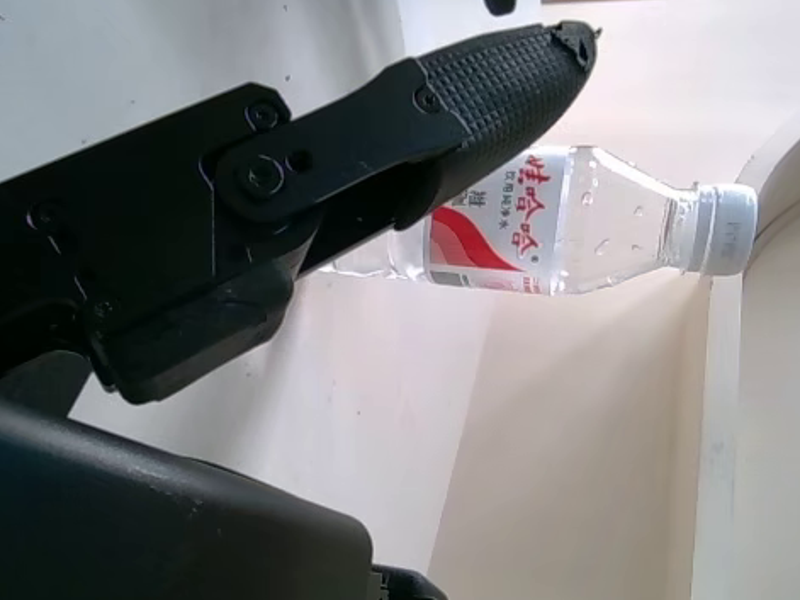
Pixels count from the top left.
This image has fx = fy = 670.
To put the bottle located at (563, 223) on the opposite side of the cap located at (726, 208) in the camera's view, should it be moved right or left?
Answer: right
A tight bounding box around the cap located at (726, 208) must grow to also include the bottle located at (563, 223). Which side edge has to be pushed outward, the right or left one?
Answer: left
